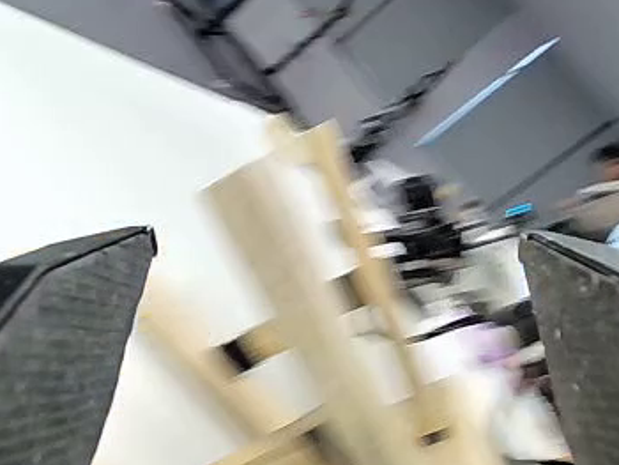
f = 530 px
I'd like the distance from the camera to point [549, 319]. 0.086 meters.
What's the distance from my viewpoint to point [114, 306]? 0.091 meters.
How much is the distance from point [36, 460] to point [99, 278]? 0.026 meters.
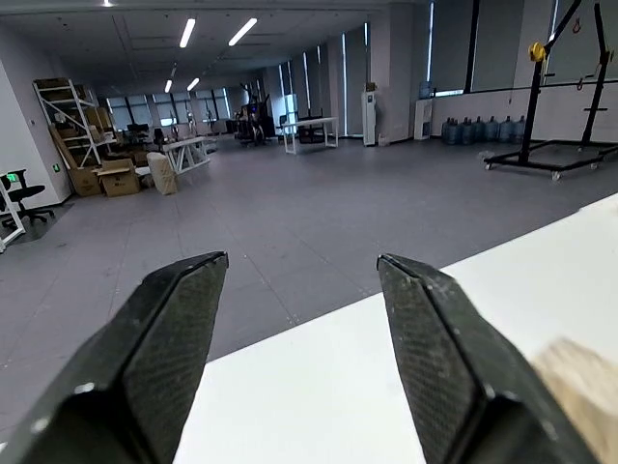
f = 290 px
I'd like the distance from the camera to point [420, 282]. 0.072 meters.
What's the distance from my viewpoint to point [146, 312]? 0.062 meters.
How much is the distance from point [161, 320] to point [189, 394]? 0.026 meters.
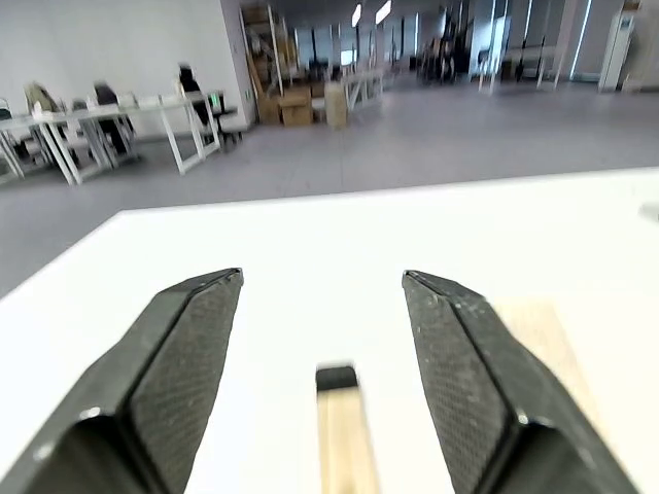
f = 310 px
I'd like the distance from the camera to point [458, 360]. 0.061 meters.
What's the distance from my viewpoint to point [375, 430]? 0.170 meters.
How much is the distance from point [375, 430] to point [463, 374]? 0.130 meters.
